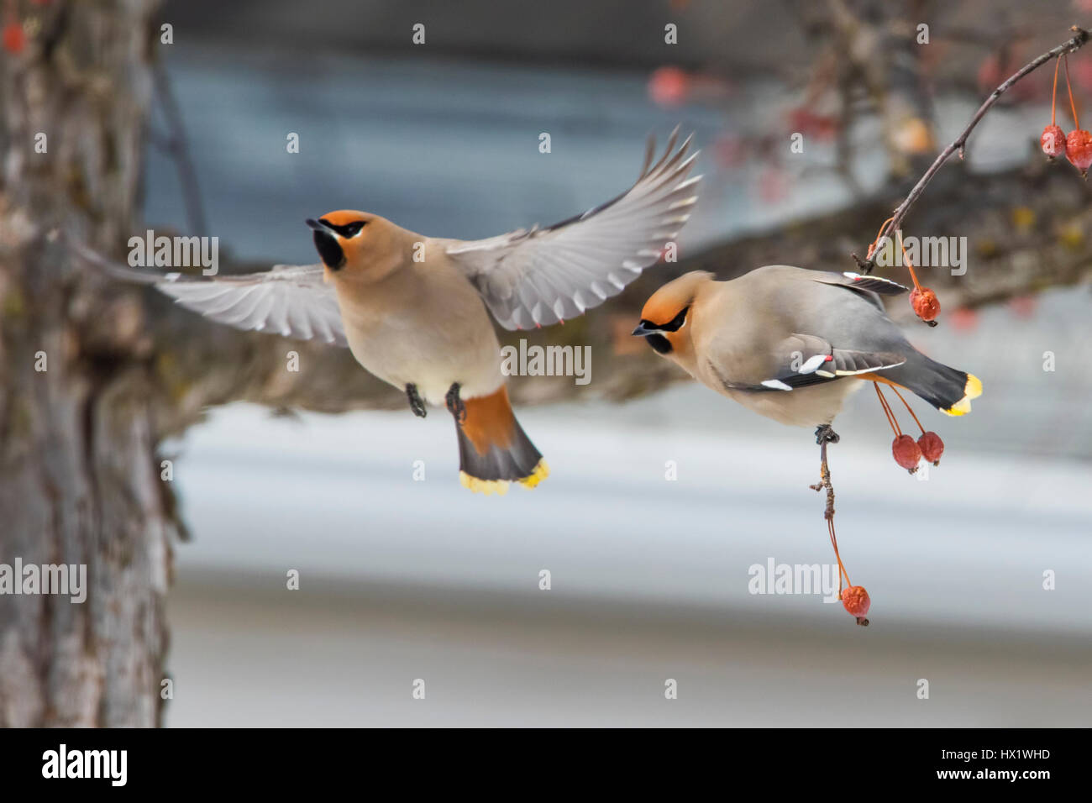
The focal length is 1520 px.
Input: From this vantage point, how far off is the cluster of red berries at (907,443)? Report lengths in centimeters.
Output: 71.8 centimeters.
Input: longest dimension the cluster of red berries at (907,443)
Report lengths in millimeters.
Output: 48 millimeters.
